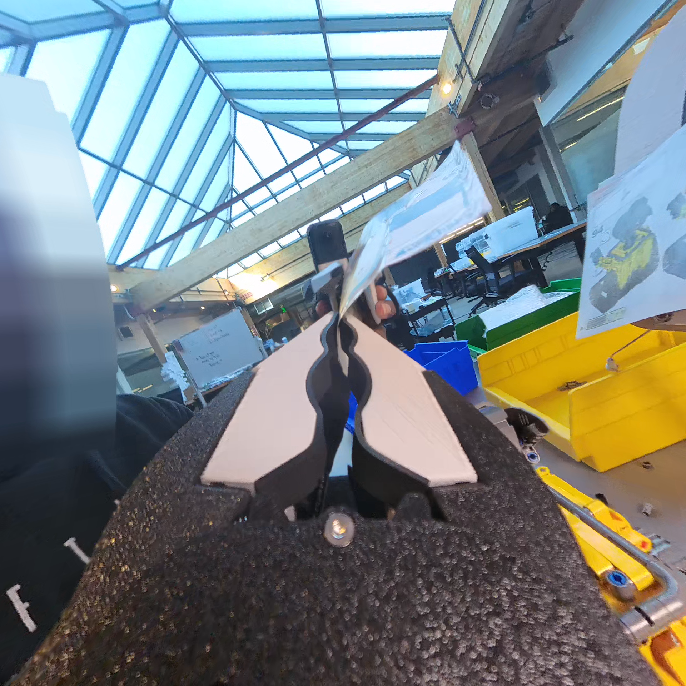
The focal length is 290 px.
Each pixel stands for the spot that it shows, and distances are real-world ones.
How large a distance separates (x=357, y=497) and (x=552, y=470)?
0.245 meters

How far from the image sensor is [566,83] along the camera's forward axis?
4.238 metres

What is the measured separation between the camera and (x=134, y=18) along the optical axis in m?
3.912

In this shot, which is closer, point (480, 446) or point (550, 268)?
point (480, 446)

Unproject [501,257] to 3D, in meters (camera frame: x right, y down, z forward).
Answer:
(1.975, -1.065, 3.596)

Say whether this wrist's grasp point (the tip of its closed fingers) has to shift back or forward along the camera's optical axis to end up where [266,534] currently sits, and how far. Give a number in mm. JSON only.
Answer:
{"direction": "back", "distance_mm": 102}

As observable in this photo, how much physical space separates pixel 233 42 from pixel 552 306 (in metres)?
6.475

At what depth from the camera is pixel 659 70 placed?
0.735ft

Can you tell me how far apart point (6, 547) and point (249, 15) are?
636.3 cm

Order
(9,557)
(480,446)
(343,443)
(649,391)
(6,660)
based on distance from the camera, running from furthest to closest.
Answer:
(343,443) > (649,391) > (9,557) > (6,660) > (480,446)

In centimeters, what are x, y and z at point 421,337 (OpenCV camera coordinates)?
(75.1, -5.3, 276.8)

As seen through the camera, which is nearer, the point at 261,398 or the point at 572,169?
the point at 261,398

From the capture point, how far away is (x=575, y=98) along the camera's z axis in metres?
4.253

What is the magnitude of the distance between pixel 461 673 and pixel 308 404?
0.057 metres

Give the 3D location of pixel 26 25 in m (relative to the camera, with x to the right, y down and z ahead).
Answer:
(-3.644, -3.656, 3.319)

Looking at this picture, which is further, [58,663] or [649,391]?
[649,391]

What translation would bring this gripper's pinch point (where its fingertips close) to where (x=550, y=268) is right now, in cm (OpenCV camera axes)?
(346.2, -122.3, 465.2)

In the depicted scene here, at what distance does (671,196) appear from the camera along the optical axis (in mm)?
183

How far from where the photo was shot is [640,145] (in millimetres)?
239

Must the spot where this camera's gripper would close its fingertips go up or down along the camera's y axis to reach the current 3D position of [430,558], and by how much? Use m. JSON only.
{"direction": "down", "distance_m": 0.050}

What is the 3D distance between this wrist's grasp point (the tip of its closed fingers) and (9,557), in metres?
0.313

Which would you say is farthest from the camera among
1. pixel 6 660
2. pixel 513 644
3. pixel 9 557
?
pixel 9 557

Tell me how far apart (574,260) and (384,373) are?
5.993 m

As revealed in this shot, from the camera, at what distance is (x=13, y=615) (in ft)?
0.658

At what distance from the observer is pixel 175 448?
70 mm

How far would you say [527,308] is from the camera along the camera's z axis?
2.131 feet
